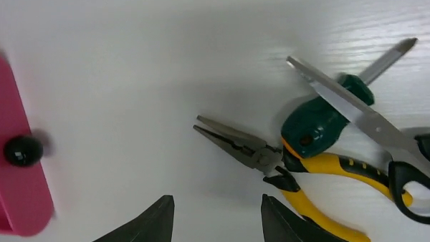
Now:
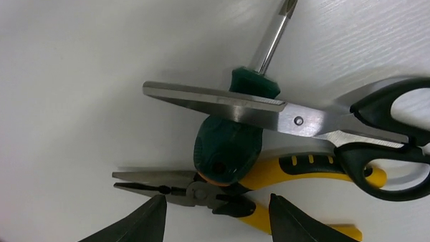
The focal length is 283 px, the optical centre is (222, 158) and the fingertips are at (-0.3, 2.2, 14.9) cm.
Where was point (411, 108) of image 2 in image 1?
out of view
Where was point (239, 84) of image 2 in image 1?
[349, 85]
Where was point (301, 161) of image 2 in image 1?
[356, 164]
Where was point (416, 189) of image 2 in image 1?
[429, 218]
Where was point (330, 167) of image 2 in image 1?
[376, 177]
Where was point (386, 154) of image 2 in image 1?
[424, 181]
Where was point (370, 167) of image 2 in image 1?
[403, 189]
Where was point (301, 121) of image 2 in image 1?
[382, 130]
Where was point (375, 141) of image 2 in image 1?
[420, 168]
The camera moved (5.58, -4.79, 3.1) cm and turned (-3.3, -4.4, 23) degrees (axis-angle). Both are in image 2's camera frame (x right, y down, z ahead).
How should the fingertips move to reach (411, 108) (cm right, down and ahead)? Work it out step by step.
In image 1: out of view, so can't triangulate
Depth by eye: about 14.0 cm
Right of the camera: about 9.5 cm
Down from the camera: about -2.5 cm
From the fingertips = (right, down, depth) - fingertips = (9.5, -2.5, 14.0) - (-0.3, 2.2, 14.9) = (9.8, -4.7, -0.9) cm
Between the fingers? no
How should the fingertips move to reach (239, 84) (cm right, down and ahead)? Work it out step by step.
In image 1: (349, 85)
Lens distortion: small
With the camera's turn undone = (349, 85) rotated by (3.3, 4.4, -23) degrees = (334, 14)
Disparity in x = 334 - 239 = 95 px
Pixels from centre = 334 - 222 = 112 px
Depth = (focal length * move right - pixels from centre * move ahead) / disparity = (283 * 5.58 - 112 * 3.1) / 95 = (1579.14 - 347.2) / 95 = 1231.94 / 95 = 13.0 cm
Right of the camera = (x - centre x) * depth / focal length = (239 - 222) * 13.0 / 283 = 0.8 cm
Down from the camera = (y - centre y) * depth / focal length = (84 - 158) * 13.0 / 283 = -3.4 cm
From the fingertips = (right, down, depth) - fingertips = (0.8, -3.4, 13.0) - (-0.3, 2.2, 14.9) = (1.1, -5.6, -1.9) cm
Between the fingers? no
